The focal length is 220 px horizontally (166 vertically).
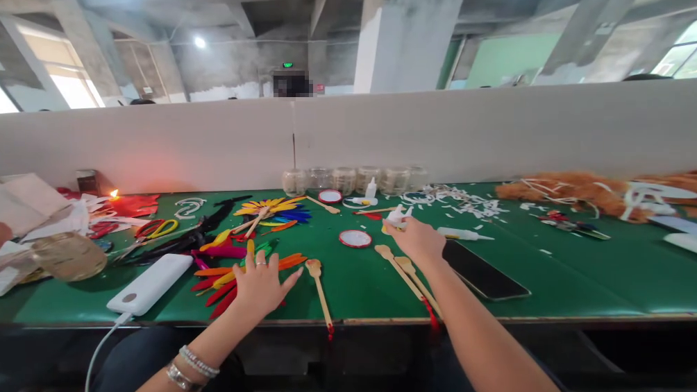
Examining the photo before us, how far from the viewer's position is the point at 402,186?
2.721ft

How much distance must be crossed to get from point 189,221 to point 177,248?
16.1cm

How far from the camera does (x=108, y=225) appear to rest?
474 millimetres

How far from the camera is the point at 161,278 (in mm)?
321

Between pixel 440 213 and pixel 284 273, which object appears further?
pixel 440 213

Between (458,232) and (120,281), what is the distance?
758 millimetres

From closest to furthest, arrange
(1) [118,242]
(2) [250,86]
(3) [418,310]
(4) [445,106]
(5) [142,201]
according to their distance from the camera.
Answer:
1. (3) [418,310]
2. (1) [118,242]
3. (5) [142,201]
4. (4) [445,106]
5. (2) [250,86]

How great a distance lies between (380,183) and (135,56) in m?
7.259

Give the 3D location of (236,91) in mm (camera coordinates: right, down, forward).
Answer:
(-3243, -4097, 5889)

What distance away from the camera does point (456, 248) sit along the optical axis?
0.573m

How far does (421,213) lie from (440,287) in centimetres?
39.4

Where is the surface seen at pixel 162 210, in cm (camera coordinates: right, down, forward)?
(-61.5, 6.2, 59.5)

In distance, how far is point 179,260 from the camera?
1.229 feet

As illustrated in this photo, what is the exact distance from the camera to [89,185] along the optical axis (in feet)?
1.887

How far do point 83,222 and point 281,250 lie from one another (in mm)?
639

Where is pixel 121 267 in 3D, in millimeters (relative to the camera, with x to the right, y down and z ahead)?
(-482, 208, 351)

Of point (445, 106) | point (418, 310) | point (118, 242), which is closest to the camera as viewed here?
point (418, 310)

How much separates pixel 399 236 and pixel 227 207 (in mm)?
522

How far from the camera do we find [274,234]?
52.2 centimetres

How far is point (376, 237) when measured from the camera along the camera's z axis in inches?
21.79

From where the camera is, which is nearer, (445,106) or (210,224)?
(210,224)

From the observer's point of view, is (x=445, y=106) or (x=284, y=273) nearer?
(x=284, y=273)

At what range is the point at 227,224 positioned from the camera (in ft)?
1.775
